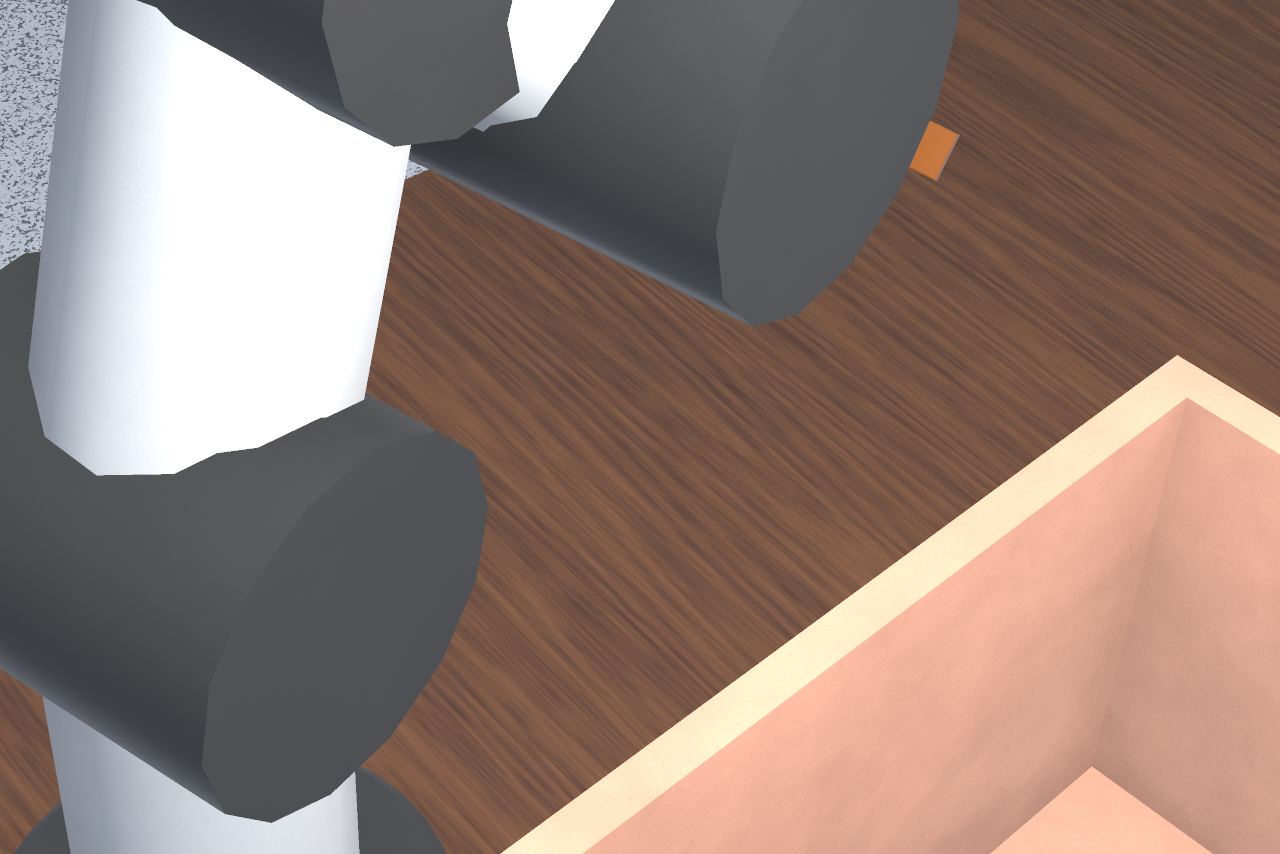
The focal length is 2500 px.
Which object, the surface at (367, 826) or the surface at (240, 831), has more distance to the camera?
the surface at (367, 826)
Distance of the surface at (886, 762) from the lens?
704 mm
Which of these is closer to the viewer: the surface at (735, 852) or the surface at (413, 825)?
the surface at (735, 852)
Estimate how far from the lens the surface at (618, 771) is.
614 mm
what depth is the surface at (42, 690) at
616 mm
